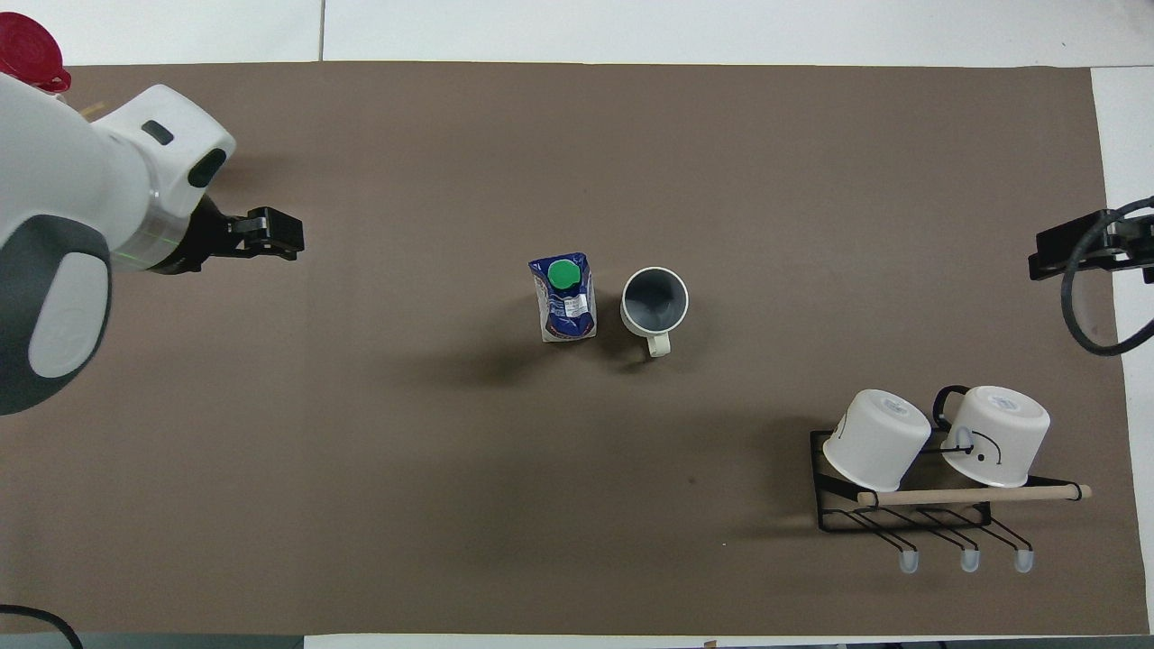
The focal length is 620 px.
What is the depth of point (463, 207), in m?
0.88
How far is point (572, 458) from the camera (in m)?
0.84
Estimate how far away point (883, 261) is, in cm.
86.4
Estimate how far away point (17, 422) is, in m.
0.84
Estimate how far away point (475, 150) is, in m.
0.89
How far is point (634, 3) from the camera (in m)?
0.91
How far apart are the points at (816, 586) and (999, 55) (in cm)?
80.6
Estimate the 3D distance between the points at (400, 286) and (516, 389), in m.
0.22
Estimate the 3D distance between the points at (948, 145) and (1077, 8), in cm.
29.6
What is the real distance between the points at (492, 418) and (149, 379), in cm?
47.4
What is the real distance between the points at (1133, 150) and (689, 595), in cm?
88.9
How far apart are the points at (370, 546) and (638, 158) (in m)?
0.65
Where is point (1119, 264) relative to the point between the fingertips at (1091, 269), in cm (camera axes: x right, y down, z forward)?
-3.8, 0.2, -6.9
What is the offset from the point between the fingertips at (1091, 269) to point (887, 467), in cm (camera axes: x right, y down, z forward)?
-6.5, 20.6, 19.9
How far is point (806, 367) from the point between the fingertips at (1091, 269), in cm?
37.7
